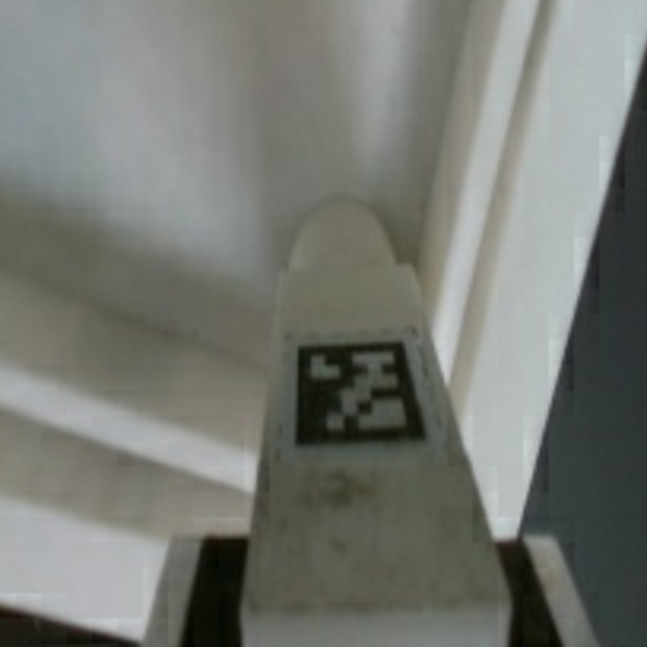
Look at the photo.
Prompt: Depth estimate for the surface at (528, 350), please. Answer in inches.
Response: 4.7 in

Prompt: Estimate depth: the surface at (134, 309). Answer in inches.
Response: 5.7 in

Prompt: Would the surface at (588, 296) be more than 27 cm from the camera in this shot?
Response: no

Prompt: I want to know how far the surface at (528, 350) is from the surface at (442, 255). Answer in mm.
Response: 24 mm

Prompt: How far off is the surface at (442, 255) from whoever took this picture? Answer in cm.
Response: 12.1 cm

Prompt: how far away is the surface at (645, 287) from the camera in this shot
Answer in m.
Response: 0.147 m

